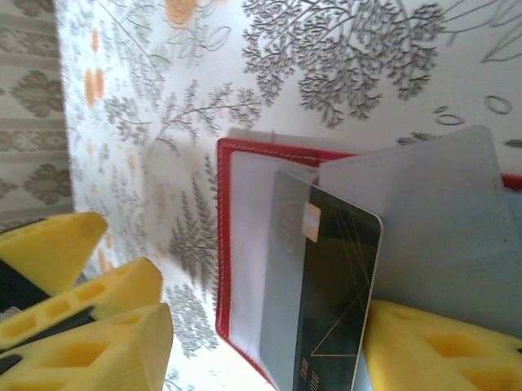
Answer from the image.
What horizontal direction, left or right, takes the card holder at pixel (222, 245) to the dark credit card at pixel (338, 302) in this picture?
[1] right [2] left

1

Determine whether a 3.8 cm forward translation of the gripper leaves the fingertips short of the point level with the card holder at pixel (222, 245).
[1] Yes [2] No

1

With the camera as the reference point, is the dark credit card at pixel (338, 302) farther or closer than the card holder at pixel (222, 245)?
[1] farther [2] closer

2

